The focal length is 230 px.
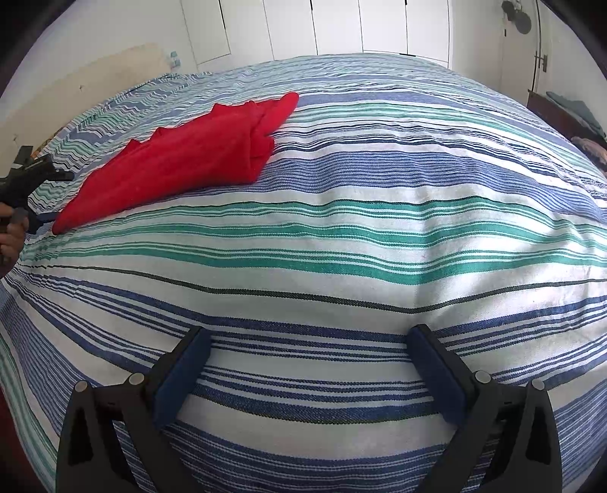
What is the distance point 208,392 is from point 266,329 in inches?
1.41

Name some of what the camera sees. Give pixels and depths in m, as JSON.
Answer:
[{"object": "striped bedspread", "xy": [342, 235], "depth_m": 0.112}]

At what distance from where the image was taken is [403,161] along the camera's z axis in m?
0.15

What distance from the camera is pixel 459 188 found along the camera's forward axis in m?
0.12

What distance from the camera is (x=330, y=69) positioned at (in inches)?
19.70

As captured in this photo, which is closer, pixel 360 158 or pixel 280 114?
pixel 360 158

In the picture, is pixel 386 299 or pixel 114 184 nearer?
pixel 386 299

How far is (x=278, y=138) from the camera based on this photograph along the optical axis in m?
0.21

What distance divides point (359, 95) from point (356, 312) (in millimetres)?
321

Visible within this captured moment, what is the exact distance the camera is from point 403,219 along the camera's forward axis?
11.4 cm

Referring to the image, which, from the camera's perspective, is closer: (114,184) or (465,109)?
(114,184)

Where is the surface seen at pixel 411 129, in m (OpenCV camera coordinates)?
(0.102, -0.127, 0.186)

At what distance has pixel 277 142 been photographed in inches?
7.97

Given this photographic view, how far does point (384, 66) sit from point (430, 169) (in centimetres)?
72.6

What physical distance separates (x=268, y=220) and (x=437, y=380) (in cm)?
11.0

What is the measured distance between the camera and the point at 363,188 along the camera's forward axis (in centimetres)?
13.5

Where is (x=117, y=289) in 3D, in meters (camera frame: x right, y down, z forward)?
(-0.115, 0.018, 0.107)

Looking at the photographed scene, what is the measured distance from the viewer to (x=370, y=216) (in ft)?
0.39
